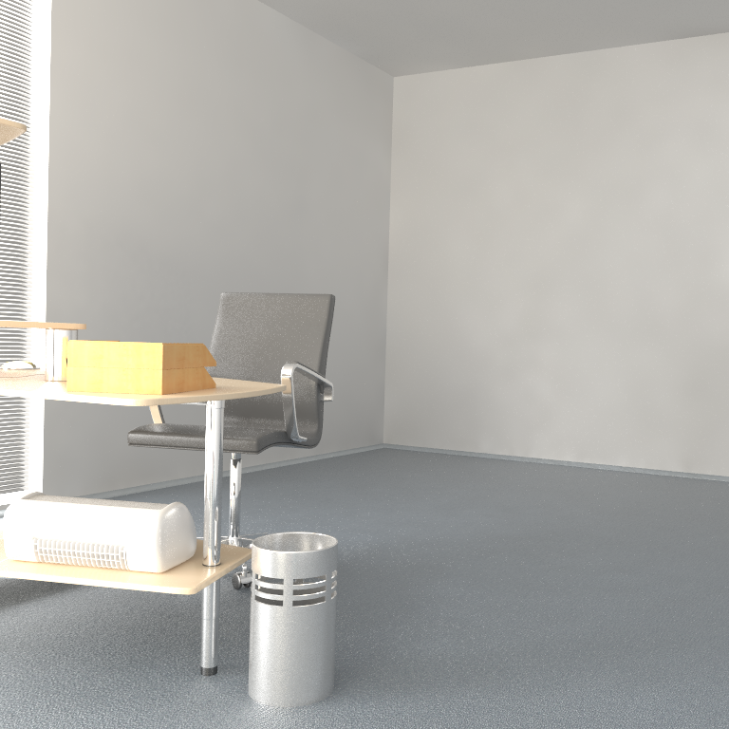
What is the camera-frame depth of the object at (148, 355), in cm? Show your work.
Opposite edges: (63, 353), (213, 357)
True span parallel to the image plane: about 36.5 cm
Span in pixels = sqrt((213 - 63)^2 + (357 - 353)^2) = 150 px
Focal length: about 840 px
Depth = focal length * true span / span in pixels = 840 * 36.5 / 150 = 204.4 cm
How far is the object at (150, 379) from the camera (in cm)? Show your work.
Opposite edges: (66, 380), (214, 381)
True span parallel to the image plane: about 36.1 cm
Span in pixels = sqrt((214 - 66)^2 + (381 - 380)^2) = 148 px
Depth = focal length * true span / span in pixels = 840 * 36.1 / 148 = 204.9 cm
